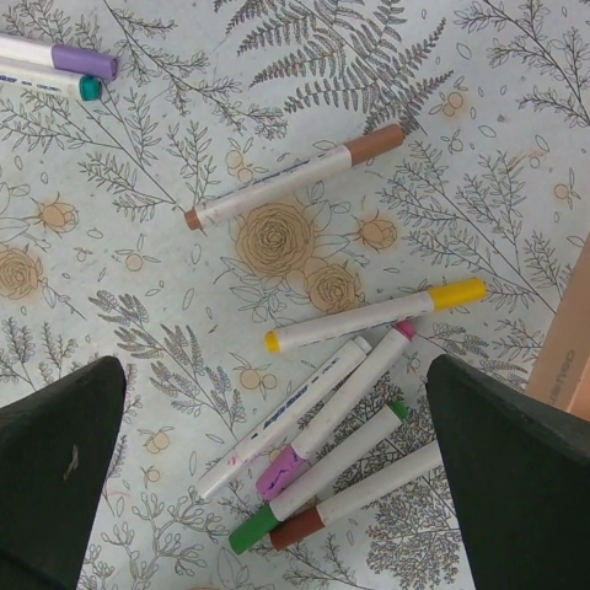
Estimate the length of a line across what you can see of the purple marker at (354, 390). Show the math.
Real size: about 12.3 cm
Opposite edges: (261, 495), (412, 326)
Size in the image = sqrt((412 - 261)^2 + (495 - 326)^2) = 227 px
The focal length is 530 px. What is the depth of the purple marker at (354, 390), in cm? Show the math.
Depth = focal length * real size / size in the image = 530 * 12.3 / 227 = 28.7 cm
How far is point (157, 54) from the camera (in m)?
0.281
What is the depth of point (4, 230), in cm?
28.3
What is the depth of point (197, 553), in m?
0.300
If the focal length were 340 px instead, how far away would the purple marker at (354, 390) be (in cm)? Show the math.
Depth = focal length * real size / size in the image = 340 * 12.3 / 227 = 18.4 cm
